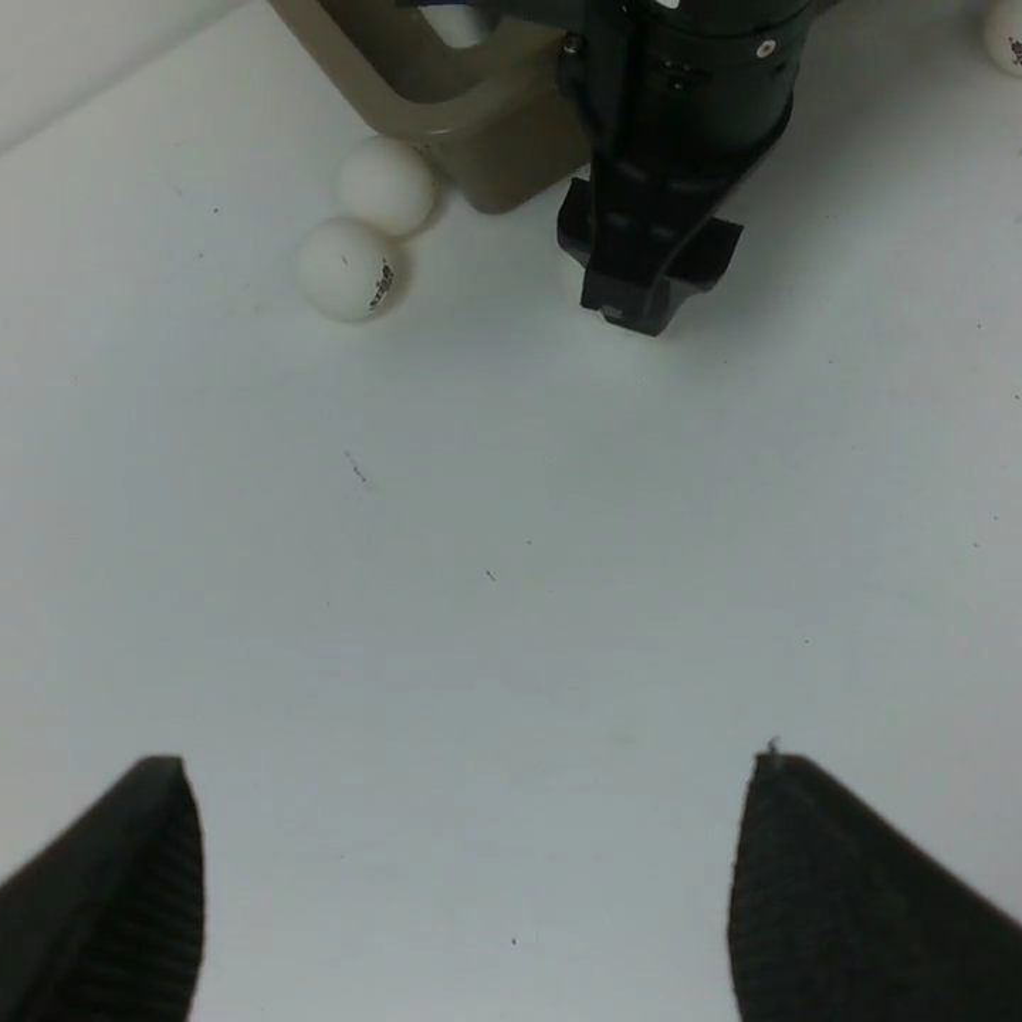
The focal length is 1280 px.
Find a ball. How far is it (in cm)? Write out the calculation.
Position in the image: (383, 179)
Opposite edges: (343, 161), (431, 207)
Size in the image = √((431 − 343)² + (207 − 161)²) = 99 px
True size ≈ 3.9 cm
Depth = focal length × true size / size in the image = 1280 × 3.9 / 99 = 50.4 cm
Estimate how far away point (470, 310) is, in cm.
50.8
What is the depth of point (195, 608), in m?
0.477
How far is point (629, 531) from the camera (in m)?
0.452
